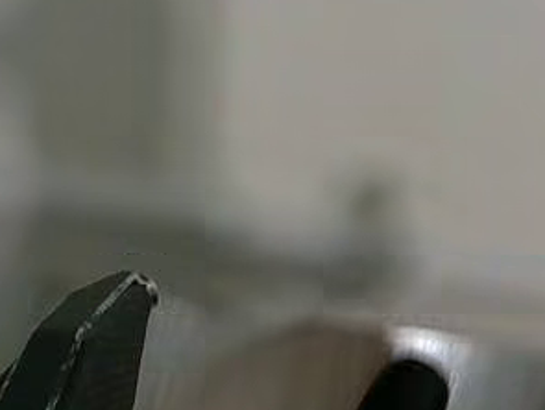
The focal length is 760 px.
Input: Using depth, how far is point 492,261 from point 233,165 in cm? Number only.
Output: 9.0
Input: Distance, point 394,47 to point 326,172 in cm? Number only.
Output: 4.5
Input: Tell me the distance from the viewpoint to point 224,180. Measure in cm. Number only.
Output: 24.9
